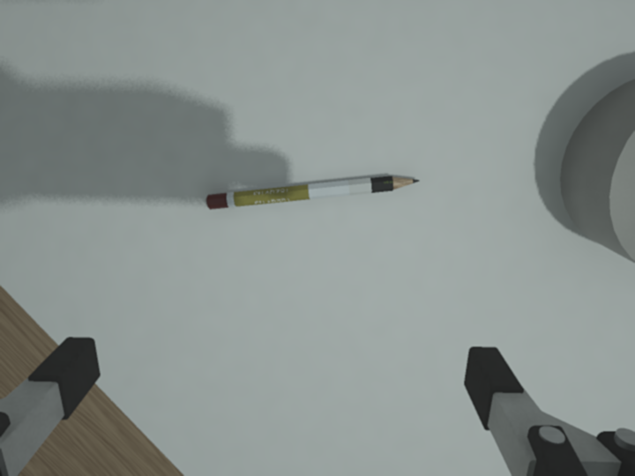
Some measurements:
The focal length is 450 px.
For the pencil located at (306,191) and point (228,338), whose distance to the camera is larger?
Point (228,338).
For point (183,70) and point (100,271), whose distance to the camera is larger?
Point (100,271).
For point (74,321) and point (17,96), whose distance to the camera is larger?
Point (74,321).
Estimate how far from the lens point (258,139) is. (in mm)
257 millimeters.
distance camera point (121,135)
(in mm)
258 millimeters.
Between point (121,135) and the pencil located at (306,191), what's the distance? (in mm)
111 millimeters.
